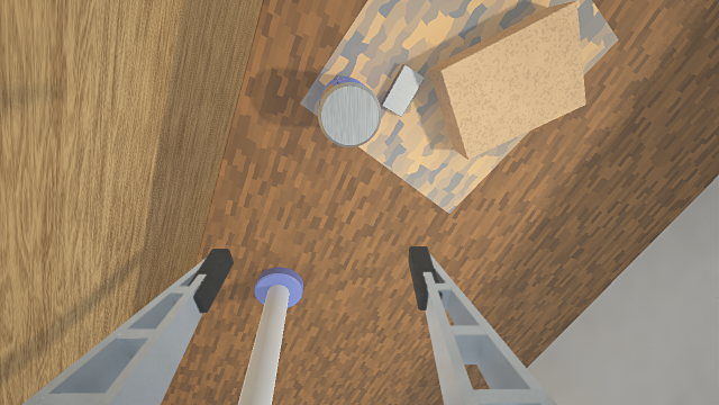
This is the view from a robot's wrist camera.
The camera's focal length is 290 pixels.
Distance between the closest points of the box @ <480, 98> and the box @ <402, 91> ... 0.01 m
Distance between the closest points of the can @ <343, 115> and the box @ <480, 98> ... 0.09 m
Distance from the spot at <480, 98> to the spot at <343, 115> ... 0.20 m
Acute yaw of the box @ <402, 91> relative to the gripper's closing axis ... 60 degrees
